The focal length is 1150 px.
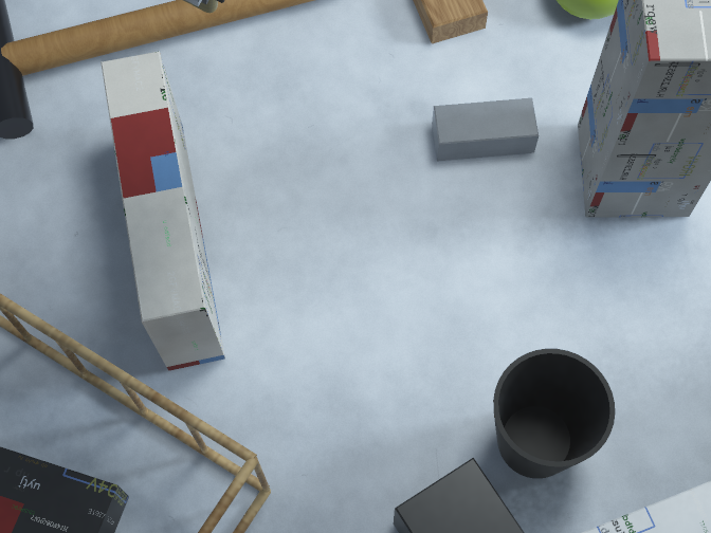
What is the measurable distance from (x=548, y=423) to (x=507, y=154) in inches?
7.65

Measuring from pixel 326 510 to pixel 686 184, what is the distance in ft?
1.01

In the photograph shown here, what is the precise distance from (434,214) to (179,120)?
186 millimetres

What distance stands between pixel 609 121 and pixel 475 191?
0.12 m

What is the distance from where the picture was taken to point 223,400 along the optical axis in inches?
29.13

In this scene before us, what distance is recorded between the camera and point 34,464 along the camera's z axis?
2.262ft

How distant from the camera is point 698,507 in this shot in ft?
2.04

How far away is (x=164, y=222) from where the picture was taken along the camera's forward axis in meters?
0.68

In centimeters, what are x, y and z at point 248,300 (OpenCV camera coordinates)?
(-7.1, 2.3, 76.6)

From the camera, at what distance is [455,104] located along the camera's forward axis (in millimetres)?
792

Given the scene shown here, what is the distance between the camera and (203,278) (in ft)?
2.29

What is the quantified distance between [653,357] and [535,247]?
4.20 inches

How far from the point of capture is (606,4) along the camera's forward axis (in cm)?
80.8

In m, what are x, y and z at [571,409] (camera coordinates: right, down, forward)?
(0.134, 0.089, 0.709)

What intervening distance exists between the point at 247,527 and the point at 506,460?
0.16 metres

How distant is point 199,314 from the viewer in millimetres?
669

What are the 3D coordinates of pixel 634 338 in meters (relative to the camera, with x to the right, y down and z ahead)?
(0.183, 0.048, 0.751)

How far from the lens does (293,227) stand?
786mm
